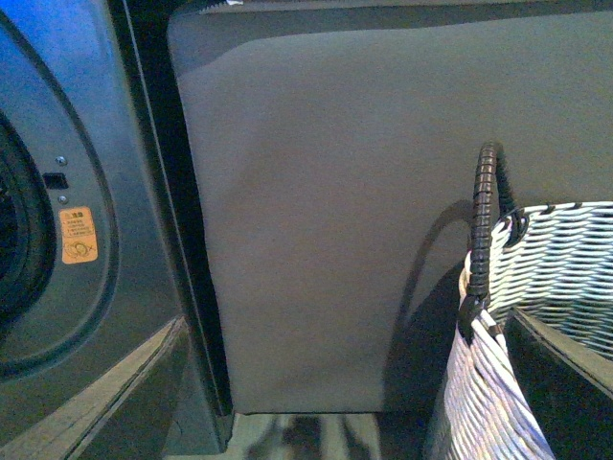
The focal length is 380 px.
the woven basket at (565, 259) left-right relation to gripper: right
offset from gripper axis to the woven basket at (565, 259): right: 0.265 metres and down: 0.153 metres
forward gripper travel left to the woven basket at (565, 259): 0.259 metres
